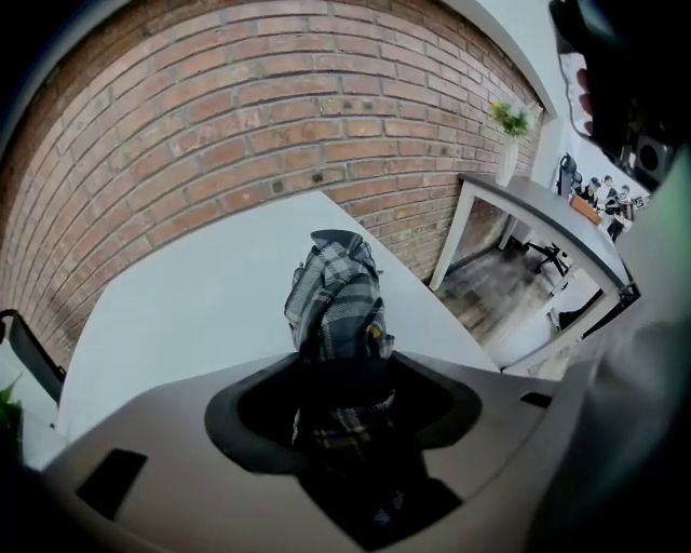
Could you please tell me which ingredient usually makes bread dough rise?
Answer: Yeast
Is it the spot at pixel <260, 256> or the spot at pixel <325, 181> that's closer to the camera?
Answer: The spot at pixel <260, 256>
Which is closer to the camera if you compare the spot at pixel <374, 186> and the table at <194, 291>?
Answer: The table at <194, 291>
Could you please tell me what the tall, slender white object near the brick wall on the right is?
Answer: A vase
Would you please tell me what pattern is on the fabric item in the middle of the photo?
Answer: A plaid pattern
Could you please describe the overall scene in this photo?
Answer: A wide-angle view shows a fabric item with a plaid pattern in front of a white tabletop, beside a red brick wall. To the right, a dark-topped table with pale legs holds a white vase of greenery and yellow flowers. Some people and a chair can be seen in the background on the far right.
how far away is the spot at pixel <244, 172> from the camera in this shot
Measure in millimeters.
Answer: Around 338 millimetres
